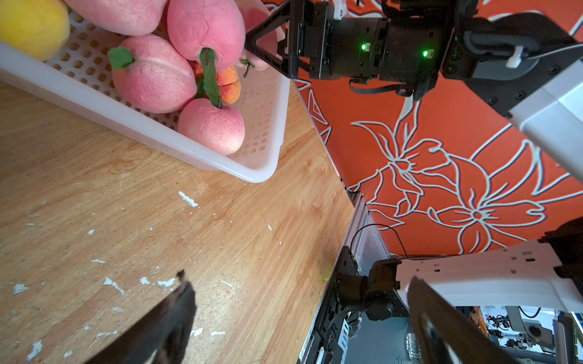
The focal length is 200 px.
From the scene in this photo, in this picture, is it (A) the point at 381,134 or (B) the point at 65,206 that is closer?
(B) the point at 65,206

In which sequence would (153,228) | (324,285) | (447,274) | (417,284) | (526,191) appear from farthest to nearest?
(526,191), (324,285), (447,274), (153,228), (417,284)

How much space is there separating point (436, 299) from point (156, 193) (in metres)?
0.266

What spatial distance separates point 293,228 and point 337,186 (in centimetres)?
22.4

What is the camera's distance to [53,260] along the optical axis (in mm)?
168

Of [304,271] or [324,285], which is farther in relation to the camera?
[324,285]

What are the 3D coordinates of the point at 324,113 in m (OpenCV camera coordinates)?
(0.091, -0.178, 0.616)

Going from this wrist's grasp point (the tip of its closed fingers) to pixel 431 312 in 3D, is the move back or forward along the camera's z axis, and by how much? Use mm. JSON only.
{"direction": "back", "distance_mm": 22}

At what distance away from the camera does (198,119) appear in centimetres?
21.9

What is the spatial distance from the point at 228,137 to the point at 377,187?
0.542 metres

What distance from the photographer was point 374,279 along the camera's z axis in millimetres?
398

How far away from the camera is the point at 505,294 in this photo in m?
0.280

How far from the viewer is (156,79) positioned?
19.6 centimetres

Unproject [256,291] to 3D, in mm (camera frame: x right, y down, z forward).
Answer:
(-57, 159, 300)

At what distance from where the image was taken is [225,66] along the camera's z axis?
23.5 cm

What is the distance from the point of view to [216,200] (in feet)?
0.948

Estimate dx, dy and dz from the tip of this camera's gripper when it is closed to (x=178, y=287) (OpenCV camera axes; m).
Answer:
(-0.130, 0.067, 0.134)

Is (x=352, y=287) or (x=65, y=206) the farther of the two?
(x=352, y=287)

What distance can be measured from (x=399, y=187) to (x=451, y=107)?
23.5cm

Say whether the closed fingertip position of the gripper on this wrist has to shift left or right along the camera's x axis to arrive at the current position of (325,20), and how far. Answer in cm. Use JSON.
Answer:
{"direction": "right", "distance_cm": 3.0}

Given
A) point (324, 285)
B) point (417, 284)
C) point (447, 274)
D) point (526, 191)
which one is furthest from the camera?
point (526, 191)

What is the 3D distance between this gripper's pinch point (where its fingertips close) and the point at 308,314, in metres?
0.329

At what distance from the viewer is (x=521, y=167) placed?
0.463m

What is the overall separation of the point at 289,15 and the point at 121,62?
161 millimetres

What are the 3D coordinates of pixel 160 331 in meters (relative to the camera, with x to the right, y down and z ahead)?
(-0.048, 0.052, 0.073)

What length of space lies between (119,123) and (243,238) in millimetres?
211

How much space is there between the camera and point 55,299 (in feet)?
0.538
